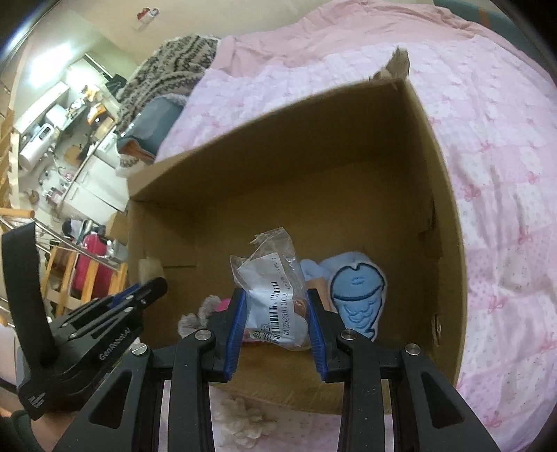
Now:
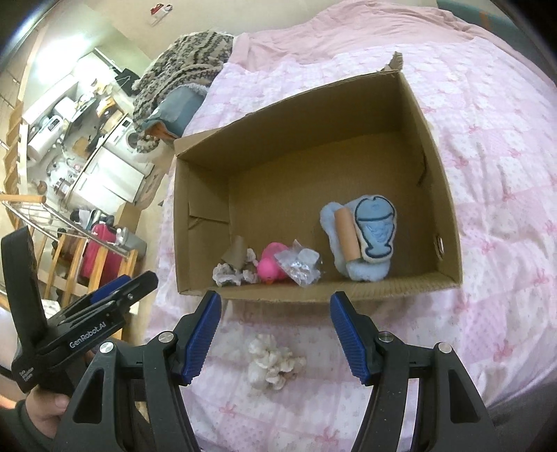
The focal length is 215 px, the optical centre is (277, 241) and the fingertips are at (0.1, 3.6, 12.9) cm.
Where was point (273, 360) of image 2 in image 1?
[239, 426]
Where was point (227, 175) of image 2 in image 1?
[194, 211]
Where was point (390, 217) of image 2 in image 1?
[376, 292]
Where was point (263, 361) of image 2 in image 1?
[230, 427]
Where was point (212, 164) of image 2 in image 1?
[177, 198]
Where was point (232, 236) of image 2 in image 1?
[199, 282]
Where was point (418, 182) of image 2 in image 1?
[421, 234]
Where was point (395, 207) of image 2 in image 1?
[386, 274]
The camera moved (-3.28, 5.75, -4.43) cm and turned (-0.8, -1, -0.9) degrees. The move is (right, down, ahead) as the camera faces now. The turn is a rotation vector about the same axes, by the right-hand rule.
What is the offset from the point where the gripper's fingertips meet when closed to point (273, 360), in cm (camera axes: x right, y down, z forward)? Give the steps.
Same point in image 1: (239, 426)
Lens distortion: too large to triangulate
Estimated depth ≈ 19.9 cm
Right of the camera ≈ -0.4 cm
Down from the camera ≈ 12.4 cm
Offset = (right, down, depth) - fingertips = (-0.4, 12.4, 19.9) - (0.1, 3.6, 12.9) = (-0.5, 8.8, 7.0) cm
Between the fingers? no
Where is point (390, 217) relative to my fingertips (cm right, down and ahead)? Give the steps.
Same point in image 1: (376, 292)
Lens distortion: too large to triangulate
Estimated depth ≈ 17.8 cm
Right of the camera ≈ 10.4 cm
Down from the camera ≈ -2.2 cm
Offset = (right, down, depth) - fingertips = (10.4, -2.2, 17.8) - (0.1, 3.6, 12.9) = (10.3, -5.8, 4.9) cm
Between the fingers? no
